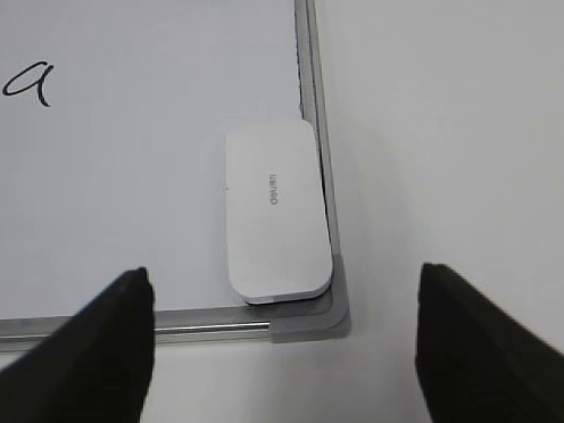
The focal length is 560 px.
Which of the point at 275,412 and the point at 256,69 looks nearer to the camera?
the point at 275,412

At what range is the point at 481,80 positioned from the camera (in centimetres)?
43.7

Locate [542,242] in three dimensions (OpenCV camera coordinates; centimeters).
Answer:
(16.6, 2.0, 35.7)

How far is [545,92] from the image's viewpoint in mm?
426

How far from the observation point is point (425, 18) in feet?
1.57

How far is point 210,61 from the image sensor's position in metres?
0.46

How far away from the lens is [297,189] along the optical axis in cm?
37.0

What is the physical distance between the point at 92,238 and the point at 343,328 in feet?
0.57

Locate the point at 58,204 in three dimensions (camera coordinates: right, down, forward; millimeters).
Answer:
(-154, -5, 390)

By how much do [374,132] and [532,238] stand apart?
131mm

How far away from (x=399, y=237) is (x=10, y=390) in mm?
310

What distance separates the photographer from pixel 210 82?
0.45 meters

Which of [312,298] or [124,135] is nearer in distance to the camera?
[312,298]

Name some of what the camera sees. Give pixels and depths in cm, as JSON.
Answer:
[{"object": "eraser", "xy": [275, 213], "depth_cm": 36.5}]

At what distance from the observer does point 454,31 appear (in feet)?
1.54

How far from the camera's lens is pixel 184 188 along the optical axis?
39.0 cm

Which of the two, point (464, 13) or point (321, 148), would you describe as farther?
point (464, 13)

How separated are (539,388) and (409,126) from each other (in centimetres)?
35.5
